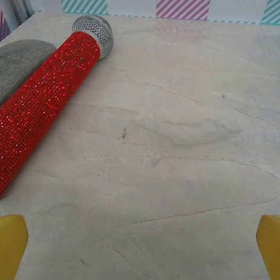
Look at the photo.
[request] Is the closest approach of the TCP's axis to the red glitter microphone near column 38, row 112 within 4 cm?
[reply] Nope
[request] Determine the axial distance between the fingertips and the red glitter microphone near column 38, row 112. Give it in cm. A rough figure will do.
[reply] About 11 cm
